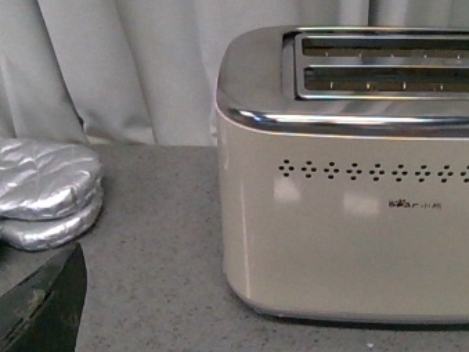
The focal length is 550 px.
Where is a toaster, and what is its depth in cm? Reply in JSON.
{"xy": [404, 168], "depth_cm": 32.1}
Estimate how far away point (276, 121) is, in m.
0.316
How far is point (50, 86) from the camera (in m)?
0.585
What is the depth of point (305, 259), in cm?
36.6
